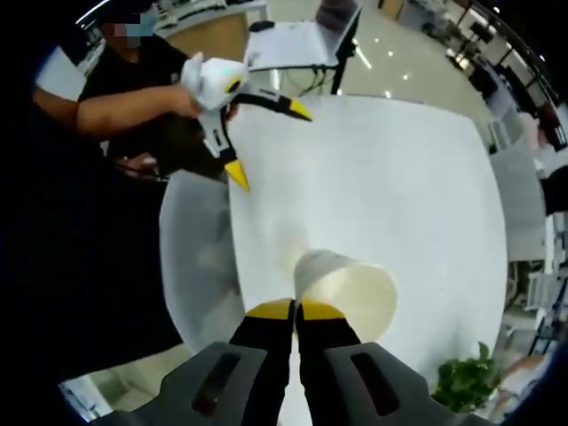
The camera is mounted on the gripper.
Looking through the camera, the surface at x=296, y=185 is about 0.477 m away.
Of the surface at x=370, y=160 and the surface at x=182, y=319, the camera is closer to the surface at x=182, y=319.
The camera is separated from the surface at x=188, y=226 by 0.366 m.
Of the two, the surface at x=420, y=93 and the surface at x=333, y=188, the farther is the surface at x=420, y=93.
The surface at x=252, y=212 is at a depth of 0.464 m.
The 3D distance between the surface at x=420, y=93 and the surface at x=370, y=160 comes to 2.428 m.
